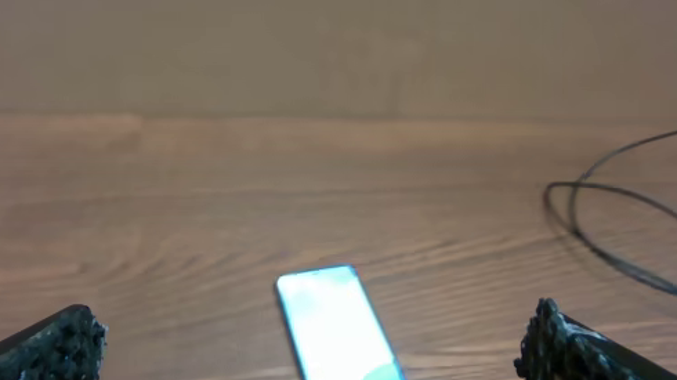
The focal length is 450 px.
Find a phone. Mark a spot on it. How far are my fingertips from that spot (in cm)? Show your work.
Where the fingertips would meet: at (316, 331), depth ≈ 9.5 cm
Phone: at (354, 379), depth ≈ 33.8 cm
Forward = object depth − fingertip depth = 33.8 − 9.5 = 24.3 cm
Right of the fingertips ≈ 2.6 cm
Down from the fingertips ≈ 12.3 cm
Straight-line distance = √(forward² + right² + down²) = √(24.3² + 2.6² + 12.3²) = 27.4 cm
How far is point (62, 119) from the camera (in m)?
0.563
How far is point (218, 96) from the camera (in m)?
0.605
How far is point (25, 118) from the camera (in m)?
0.552
